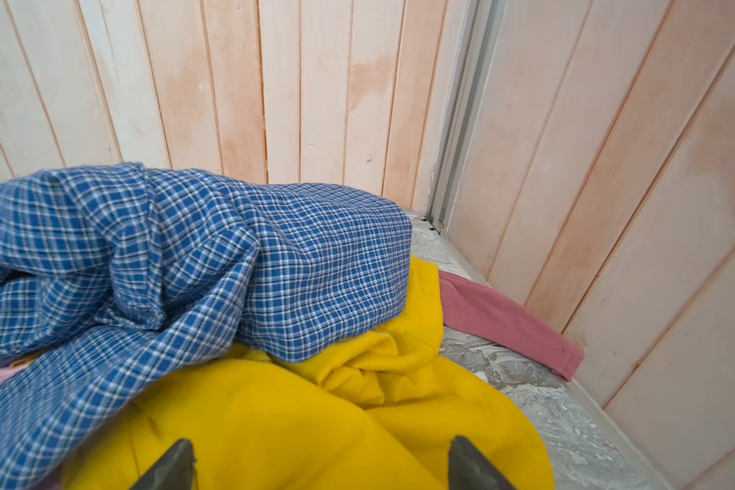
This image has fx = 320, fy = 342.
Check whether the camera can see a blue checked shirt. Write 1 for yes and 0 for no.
1
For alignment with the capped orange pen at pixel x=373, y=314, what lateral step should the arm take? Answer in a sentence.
I can't tell, because I don't see any capped orange pen.
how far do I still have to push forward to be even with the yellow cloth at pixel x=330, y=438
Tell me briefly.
3.6 centimetres ahead.
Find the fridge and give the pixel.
I can't see the fridge here.
